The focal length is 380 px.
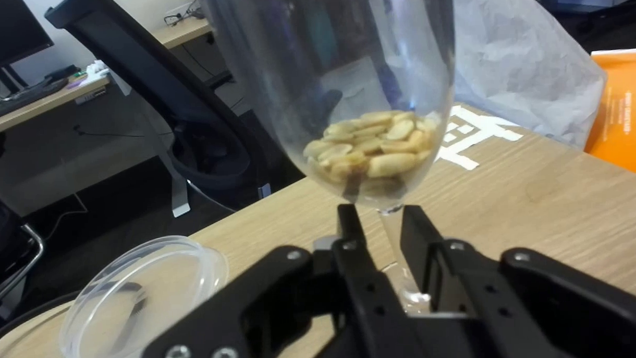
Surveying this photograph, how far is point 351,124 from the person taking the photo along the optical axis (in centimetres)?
13.2

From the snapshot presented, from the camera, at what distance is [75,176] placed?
105.22 inches

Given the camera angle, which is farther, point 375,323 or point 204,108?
point 204,108

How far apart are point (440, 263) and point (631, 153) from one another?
0.491 meters

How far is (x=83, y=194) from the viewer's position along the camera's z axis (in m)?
2.753

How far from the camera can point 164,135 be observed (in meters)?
2.450

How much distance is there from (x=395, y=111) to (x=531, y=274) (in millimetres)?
65

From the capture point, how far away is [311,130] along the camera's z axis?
5.31 inches

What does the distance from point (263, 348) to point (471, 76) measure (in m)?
0.470

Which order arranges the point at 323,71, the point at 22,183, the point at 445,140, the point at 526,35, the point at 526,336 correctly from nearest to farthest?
the point at 526,336, the point at 323,71, the point at 445,140, the point at 526,35, the point at 22,183

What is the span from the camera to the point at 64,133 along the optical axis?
2505 mm

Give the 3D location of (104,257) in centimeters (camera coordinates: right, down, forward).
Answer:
(-121.4, 44.4, 216.5)

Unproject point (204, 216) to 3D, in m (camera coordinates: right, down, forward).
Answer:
(-0.646, 0.216, 2.173)

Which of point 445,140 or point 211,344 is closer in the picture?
point 211,344

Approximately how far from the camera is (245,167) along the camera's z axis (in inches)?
43.35

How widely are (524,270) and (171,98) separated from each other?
1.067m

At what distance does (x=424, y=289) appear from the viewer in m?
0.142
